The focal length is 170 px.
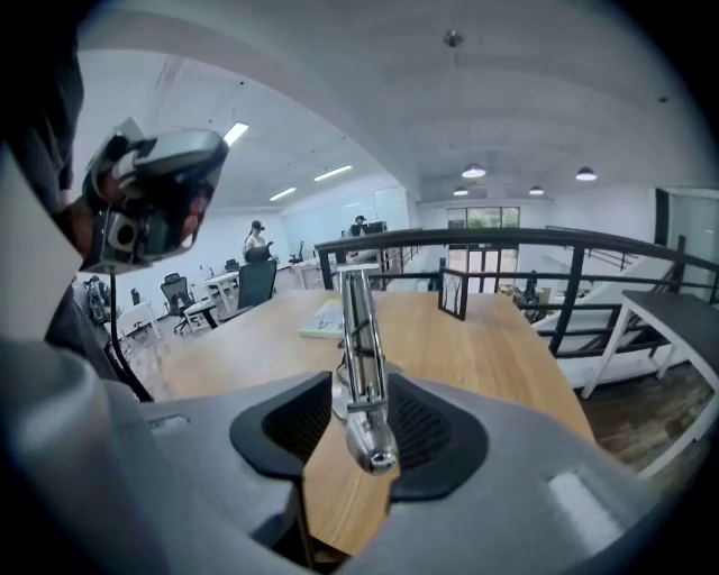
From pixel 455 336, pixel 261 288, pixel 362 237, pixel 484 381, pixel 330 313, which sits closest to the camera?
pixel 484 381

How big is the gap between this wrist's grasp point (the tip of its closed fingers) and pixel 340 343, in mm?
400

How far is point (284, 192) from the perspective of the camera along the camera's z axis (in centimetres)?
520.6

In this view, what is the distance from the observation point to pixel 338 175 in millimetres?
5185

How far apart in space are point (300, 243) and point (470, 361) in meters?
6.89

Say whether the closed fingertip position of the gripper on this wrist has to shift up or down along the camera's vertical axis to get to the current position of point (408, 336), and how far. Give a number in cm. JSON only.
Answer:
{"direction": "down", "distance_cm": 8.6}

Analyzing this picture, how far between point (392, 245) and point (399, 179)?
353.6 centimetres

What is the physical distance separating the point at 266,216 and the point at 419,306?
25.312ft

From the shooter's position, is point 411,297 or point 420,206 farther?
point 420,206

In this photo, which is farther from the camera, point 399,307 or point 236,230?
point 236,230

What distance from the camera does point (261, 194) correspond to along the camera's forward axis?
17.825 ft

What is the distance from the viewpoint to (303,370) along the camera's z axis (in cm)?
39.3

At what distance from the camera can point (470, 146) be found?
11.806 ft

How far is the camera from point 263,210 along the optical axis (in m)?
6.13

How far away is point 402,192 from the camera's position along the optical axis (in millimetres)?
4864

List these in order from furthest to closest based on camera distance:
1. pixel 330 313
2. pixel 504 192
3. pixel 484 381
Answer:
pixel 504 192 → pixel 330 313 → pixel 484 381

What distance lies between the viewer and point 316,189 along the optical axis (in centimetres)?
555.1

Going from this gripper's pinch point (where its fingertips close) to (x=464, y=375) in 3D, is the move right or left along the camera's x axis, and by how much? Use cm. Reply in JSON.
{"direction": "right", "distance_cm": 22.3}

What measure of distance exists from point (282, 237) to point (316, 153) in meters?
4.02

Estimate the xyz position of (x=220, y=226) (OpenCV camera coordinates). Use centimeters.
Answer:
(-503.8, -220.2, 486.2)

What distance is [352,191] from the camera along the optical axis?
5.29 meters

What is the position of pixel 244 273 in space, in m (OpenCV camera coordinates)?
(-1.072, -0.130, 1.374)

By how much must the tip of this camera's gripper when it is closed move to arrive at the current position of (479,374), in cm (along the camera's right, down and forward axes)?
(25.5, 13.0, 18.5)

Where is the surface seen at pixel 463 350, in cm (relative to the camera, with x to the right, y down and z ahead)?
(25.1, 15.6, 36.6)

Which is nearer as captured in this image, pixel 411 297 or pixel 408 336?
pixel 408 336

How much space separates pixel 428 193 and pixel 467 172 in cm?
333.0

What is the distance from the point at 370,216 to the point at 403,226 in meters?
1.17
